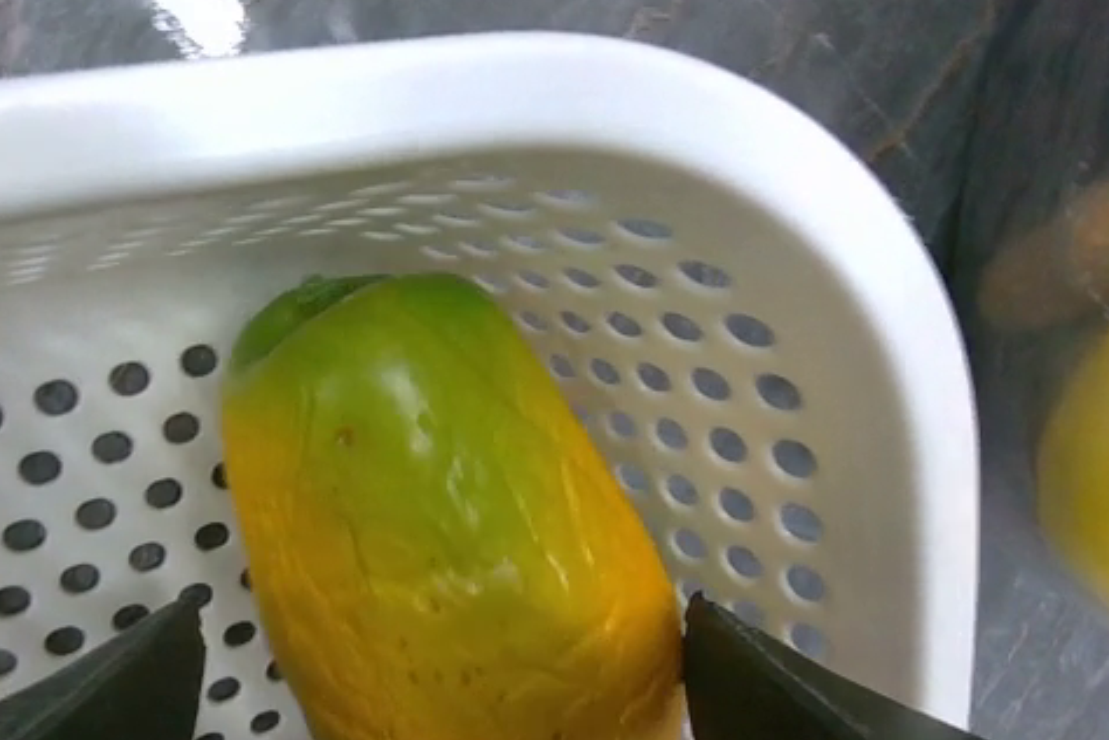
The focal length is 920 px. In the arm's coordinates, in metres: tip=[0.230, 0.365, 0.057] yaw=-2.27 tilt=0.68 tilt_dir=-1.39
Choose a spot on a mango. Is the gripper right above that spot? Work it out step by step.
Mango: pixel (464, 591)
Spot straight below the gripper: (440, 638)
Error right in the picture ≈ -0.006 m (measured parallel to the ground, though from here the point appears right of the landing spot)
Error up in the picture ≈ 0.018 m
Picture right, in the arm's axes = (cos(yaw), sin(yaw)) = (cos(-2.27), sin(-2.27)) = (-0.644, -0.765)
Picture up, in the arm's axes = (-sin(yaw), cos(yaw)) = (0.765, -0.644)
Move = error right × picture right + error up × picture up = -0.006 × (-0.644, -0.765) + 0.018 × (0.765, -0.644) = (0.018, -0.007) m
New position = tip + move = (0.230, 0.365) + (0.018, -0.007) = (0.248, 0.358) m
Distance to move = √(0.018² + (-0.007)²) = 0.019 m
Lined up (within 0.02 m)? 0.019 < 0.02, so yes
